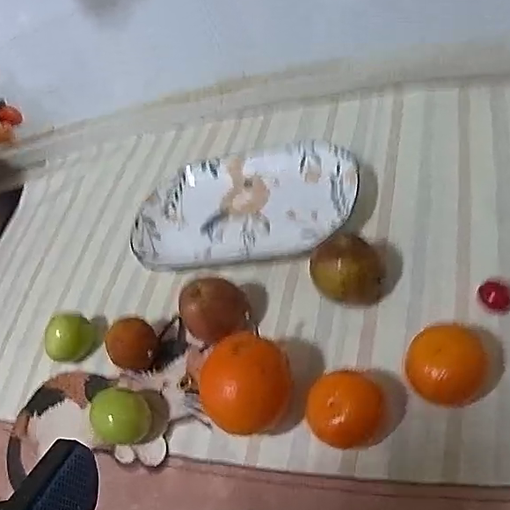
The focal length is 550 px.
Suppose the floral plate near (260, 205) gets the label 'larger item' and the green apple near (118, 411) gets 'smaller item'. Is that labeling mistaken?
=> no
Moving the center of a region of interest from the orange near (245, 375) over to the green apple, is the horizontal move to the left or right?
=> left
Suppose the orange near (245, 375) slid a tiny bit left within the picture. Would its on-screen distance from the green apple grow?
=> no
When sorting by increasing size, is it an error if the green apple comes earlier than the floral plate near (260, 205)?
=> no
